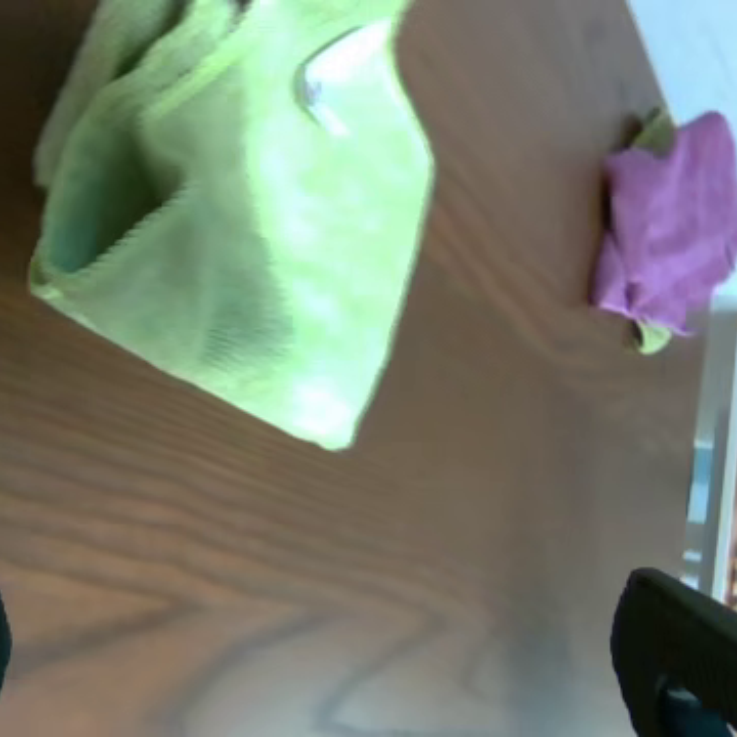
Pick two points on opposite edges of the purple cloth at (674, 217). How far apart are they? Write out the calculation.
True size ≈ 17.4 cm
Endpoints: (663, 324), (685, 127)
Apparent size = √((685 - 663)² + (324 - 127)²) = 198 px
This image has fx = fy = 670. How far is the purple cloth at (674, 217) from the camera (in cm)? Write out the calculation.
Distance = focal length × true size / apparent size = 670 × 17.4 / 198 = 58.9 cm
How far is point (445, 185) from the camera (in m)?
0.351
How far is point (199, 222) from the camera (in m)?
0.155
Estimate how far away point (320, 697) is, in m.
0.296
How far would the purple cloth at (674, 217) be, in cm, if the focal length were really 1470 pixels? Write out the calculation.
Distance = focal length × true size / apparent size = 1470 × 17.4 / 198 = 129.2 cm
